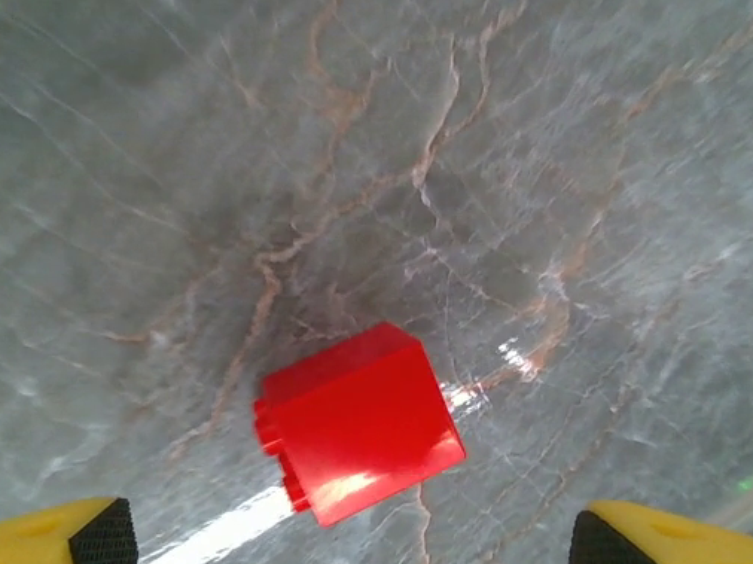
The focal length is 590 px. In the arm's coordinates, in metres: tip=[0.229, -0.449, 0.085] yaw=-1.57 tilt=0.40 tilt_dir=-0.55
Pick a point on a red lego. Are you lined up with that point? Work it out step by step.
Red lego: pixel (354, 420)
Spot straight below the gripper: (317, 446)
Gap right in the picture ≈ 0.009 m
Gap up in the picture ≈ 0.006 m
Picture right, in the arm's axes = (cos(yaw), sin(yaw)) = (cos(-1.57), sin(-1.57)) = (0.001, -1.000)
Picture up, in the arm's axes = (-sin(yaw), cos(yaw)) = (1.000, 0.001)
Move = gap right × picture right + gap up × picture up = 0.009 × (0.001, -1.000) + 0.006 × (1.000, 0.001) = (0.006, -0.009) m
New position = tip + move = (0.229, -0.449) + (0.006, -0.009) = (0.235, -0.458) m
Length of the move = √(0.006² + (-0.009)²) = 0.011 m
Lined up (within 0.02 m)? 0.011 < 0.02, so yes
